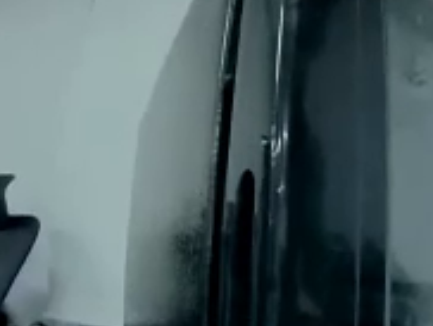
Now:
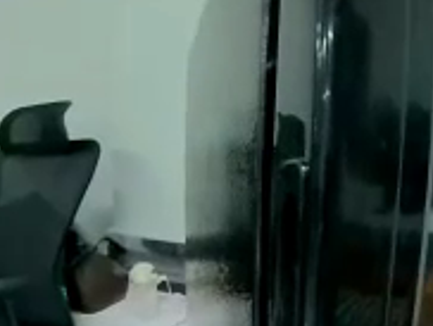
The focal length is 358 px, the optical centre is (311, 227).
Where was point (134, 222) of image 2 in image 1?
[69, 307]
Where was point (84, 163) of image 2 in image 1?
[21, 240]
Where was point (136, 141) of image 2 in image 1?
[77, 222]
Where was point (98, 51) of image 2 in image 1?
[47, 129]
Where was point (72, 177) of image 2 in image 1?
[7, 254]
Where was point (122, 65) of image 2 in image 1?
[69, 144]
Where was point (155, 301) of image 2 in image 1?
out of view
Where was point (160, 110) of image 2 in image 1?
[104, 192]
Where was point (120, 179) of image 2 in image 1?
[57, 260]
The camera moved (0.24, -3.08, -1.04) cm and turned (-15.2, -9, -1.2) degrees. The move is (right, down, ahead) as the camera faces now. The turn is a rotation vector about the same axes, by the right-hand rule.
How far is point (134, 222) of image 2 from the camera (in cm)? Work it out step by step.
Same point in image 1: (69, 307)
Lens distortion: too large to triangulate
Depth ≈ 125.6 cm
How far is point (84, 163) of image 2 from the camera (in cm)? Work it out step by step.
Same point in image 1: (21, 240)
Lens distortion: too large to triangulate
Depth ≈ 97.0 cm
